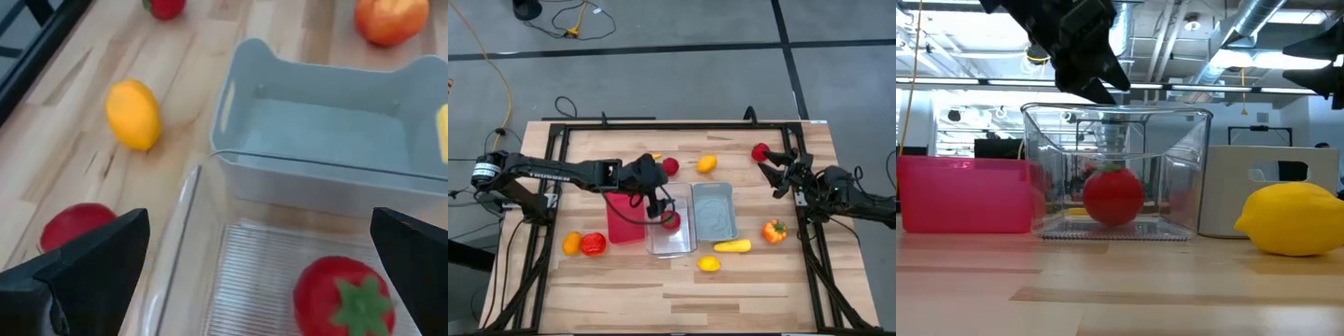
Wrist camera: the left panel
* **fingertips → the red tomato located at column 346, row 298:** 12 centimetres
